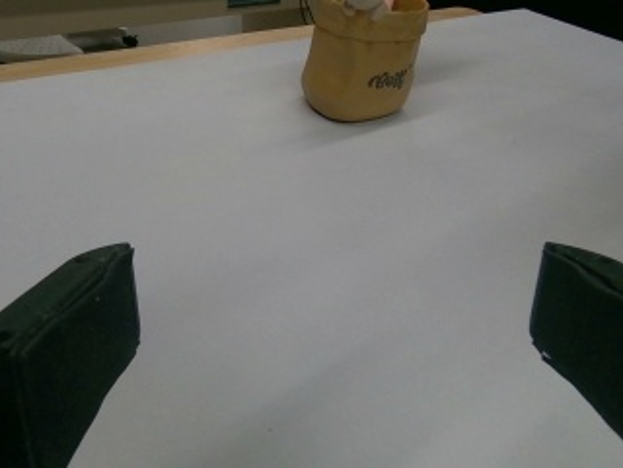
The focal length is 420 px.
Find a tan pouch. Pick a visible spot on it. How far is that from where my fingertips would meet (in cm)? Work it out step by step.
Where the fingertips would meet: at (324, 262), depth ~ 11.4 cm
Tan pouch: at (359, 73), depth ~ 29.0 cm
Ahead = object depth - fingertip depth = 29.0 - 11.4 = 17.6 cm
Right of the fingertips ~ 3.9 cm
Down from the fingertips ~ -11.8 cm
Distance = sqrt(ahead**2 + right**2 + down**2) = sqrt(17.6**2 + 3.9**2 + (-11.8)**2) = 21.5 cm
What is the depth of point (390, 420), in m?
0.154
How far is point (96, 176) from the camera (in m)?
0.249
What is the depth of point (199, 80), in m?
0.356
